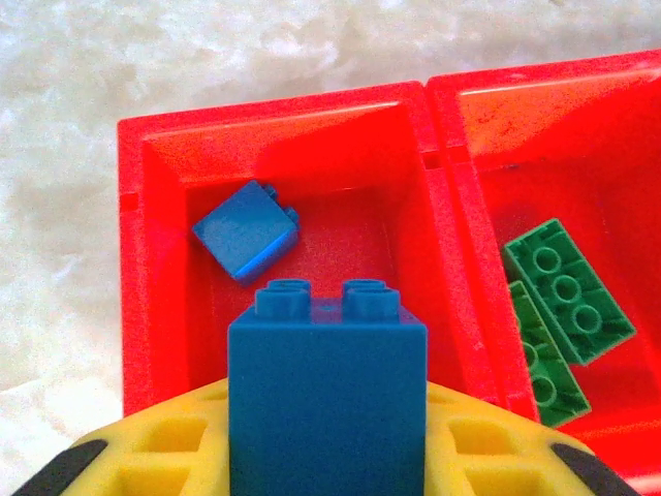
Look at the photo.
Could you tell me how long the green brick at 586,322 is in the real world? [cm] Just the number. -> 6.4
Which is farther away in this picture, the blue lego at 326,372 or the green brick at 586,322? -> green brick
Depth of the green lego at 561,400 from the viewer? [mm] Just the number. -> 185
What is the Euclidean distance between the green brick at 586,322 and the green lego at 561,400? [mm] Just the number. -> 38
